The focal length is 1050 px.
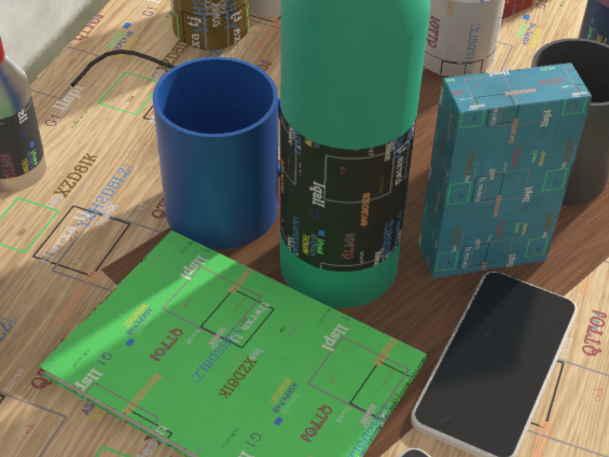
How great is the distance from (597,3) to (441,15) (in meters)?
0.130

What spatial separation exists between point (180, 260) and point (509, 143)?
25.2 centimetres

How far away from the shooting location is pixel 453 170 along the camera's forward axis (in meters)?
0.694

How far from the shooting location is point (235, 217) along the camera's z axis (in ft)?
2.522

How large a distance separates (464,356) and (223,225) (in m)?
0.199

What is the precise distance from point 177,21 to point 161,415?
403 millimetres

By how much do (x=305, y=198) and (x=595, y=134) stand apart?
0.786 ft

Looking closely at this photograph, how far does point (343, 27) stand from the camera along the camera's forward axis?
0.582 m

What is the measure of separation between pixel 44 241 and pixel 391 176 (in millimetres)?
281

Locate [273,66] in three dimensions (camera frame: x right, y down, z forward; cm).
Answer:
(-2.8, -14.5, 94.3)

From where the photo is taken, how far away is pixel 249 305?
2.432 ft

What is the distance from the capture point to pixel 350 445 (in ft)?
2.182

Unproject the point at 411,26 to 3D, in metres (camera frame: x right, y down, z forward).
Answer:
(0.060, -0.114, 0.593)

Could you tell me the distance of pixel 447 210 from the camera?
2.369ft

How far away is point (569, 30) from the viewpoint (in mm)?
990

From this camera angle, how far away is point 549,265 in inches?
30.94

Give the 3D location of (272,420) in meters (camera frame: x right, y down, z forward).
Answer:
(-0.021, 0.124, 0.677)

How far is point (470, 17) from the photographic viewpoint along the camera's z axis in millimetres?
882
